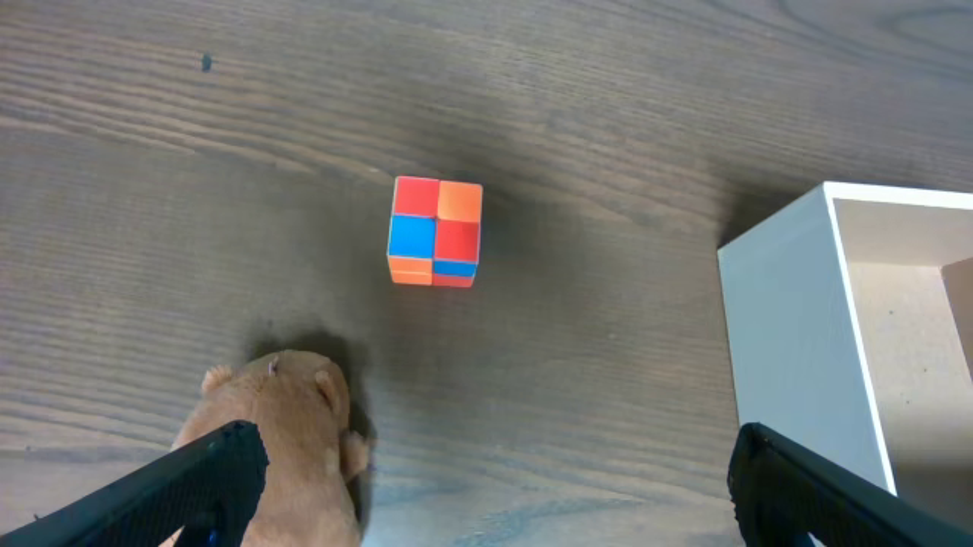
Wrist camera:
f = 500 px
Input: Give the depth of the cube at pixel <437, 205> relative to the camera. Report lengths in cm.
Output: 27.7
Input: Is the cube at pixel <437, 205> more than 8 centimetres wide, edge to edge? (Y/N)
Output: N
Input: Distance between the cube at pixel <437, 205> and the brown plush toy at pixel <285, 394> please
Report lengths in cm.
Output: 12.5
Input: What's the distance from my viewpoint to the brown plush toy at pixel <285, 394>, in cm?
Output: 21.7
